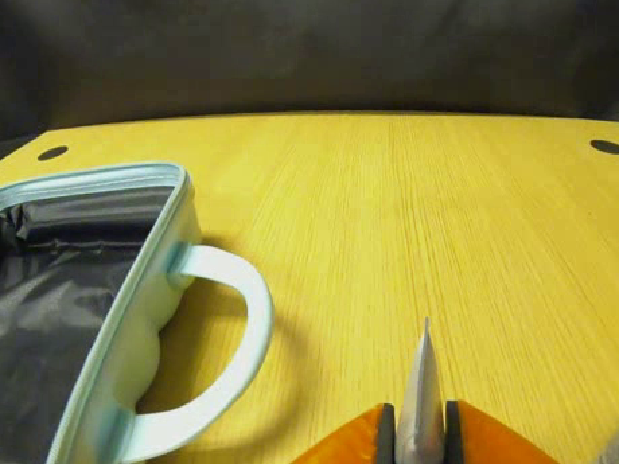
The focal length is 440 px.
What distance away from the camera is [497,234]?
332 millimetres

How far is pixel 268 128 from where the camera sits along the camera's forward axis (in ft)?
1.96

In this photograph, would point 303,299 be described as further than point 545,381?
Yes

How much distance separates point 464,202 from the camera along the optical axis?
38.3 cm

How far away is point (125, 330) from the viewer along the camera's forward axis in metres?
0.19

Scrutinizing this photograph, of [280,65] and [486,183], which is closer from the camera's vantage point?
[486,183]

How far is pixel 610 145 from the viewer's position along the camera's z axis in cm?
48.4

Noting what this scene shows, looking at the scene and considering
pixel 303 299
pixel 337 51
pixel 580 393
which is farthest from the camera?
pixel 337 51

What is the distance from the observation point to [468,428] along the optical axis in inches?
4.32

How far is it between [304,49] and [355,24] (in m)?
0.09

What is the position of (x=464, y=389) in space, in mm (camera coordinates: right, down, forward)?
(78, 97, 205)

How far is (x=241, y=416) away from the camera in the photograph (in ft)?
0.68

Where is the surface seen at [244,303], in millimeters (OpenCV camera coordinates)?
(-45, 53, 285)

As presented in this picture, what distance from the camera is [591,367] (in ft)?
0.65

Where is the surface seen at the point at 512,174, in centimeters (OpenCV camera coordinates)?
(21.9, -7.3, 42.9)

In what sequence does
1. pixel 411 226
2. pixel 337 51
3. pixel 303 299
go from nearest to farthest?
pixel 303 299 → pixel 411 226 → pixel 337 51

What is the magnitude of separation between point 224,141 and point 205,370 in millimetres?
402

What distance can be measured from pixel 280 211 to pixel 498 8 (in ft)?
1.52

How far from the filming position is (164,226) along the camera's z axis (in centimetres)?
24.7

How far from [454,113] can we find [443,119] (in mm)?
44

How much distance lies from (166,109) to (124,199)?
0.43 m

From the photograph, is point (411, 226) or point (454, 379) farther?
point (411, 226)

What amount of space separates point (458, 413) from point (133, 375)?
0.15 metres
